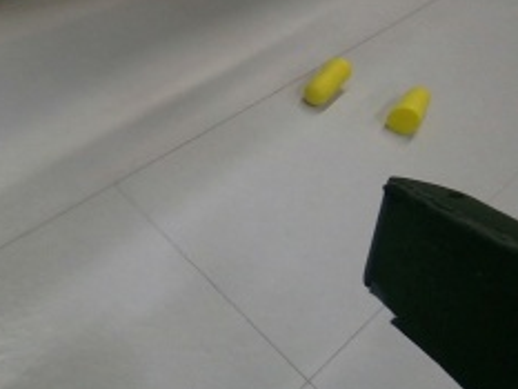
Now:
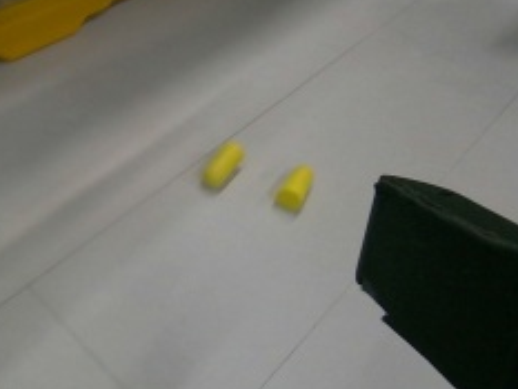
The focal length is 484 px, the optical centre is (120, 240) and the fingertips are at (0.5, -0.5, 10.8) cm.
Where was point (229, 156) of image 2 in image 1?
[334, 75]
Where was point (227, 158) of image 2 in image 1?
[332, 77]
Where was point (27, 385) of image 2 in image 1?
[116, 283]
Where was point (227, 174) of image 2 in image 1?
[331, 93]
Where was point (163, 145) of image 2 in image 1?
[259, 61]
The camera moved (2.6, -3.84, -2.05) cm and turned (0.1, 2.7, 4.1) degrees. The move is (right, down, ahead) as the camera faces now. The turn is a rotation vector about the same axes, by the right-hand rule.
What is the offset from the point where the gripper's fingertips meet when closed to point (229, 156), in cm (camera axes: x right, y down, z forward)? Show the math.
Match in image 1: (334, 75)
Lens distortion: small
Corrected for the turn = (334, 75) rotated by (-0.1, -2.7, -4.1) degrees = (295, 65)
Parallax in y = 65 − 156 = -91 px
Pixels from centre = 65 − 240 = -175 px
Depth = (focal length × move down − pixels from centre × move ahead) / parallax = (484 × (-3.84) − (-175) × (-2.05)) / (-91) = (-1858.56 − 358.75) / (-91) = -2217.31 / (-91) = 24.4 cm
Right of the camera = (x − centre x) × depth / focal length = (229 − 120) × 24.4 / 484 = 5.5 cm
Down from the camera = (y − centre y) × depth / focal length = (156 − 240) × 24.4 / 484 = -4.2 cm
Offset = (right, down, depth) − fingertips = (5.5, -4.2, 24.4) − (0.5, -0.5, 10.8) = (5.0, -3.7, 13.6) cm
Between the fingers? no
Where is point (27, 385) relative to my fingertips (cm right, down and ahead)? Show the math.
Match in image 1: (116, 283)
Lens distortion: small
Corrected for the turn = (116, 283) rotated by (-0.1, -2.7, -4.1) degrees = (96, 285)
Parallax in y = 285 − 385 = -100 px
Pixels from centre = 285 − 240 = 45 px
Depth = (focal length × move down − pixels from centre × move ahead) / parallax = (484 × (-3.84) − 45 × (-2.05)) / (-100) = (-1858.56 − (-92.25)) / (-100) = -1766.31 / (-100) = 17.7 cm
Right of the camera = (x − centre x) × depth / focal length = (27 − 120) × 17.7 / 484 = -3.4 cm
Down from the camera = (y − centre y) × depth / focal length = (385 − 240) × 17.7 / 484 = 5.3 cm
Offset = (right, down, depth) − fingertips = (-3.4, 5.3, 17.7) − (0.5, -0.5, 10.8) = (-3.9, 5.8, 6.9) cm
Between the fingers? no
